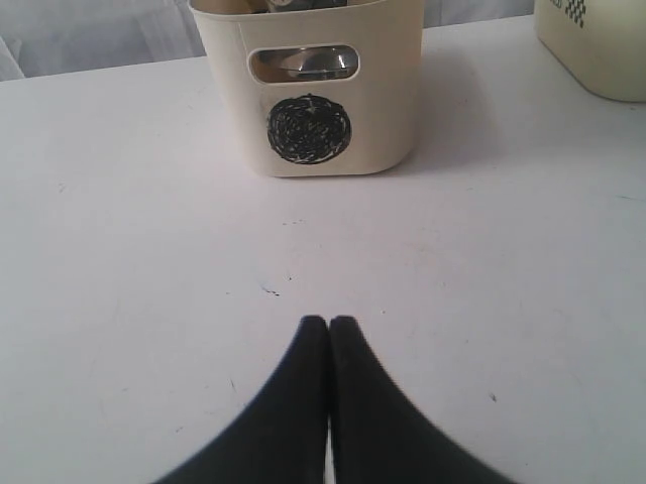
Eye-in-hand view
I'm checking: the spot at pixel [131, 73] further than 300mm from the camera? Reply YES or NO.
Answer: YES
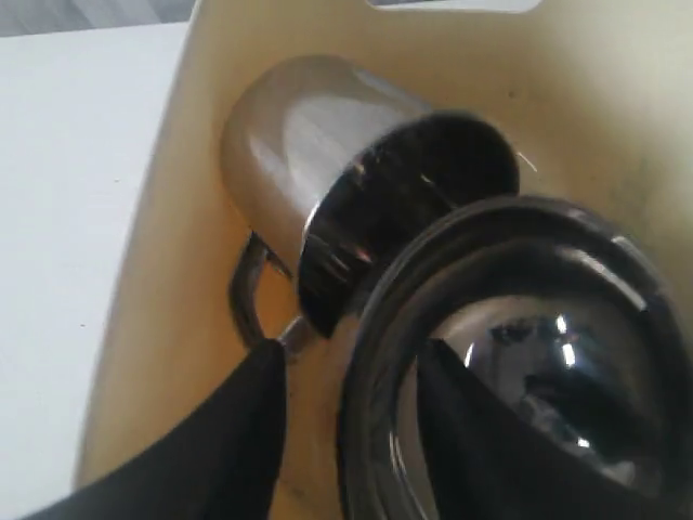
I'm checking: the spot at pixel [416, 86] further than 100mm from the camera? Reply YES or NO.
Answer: YES
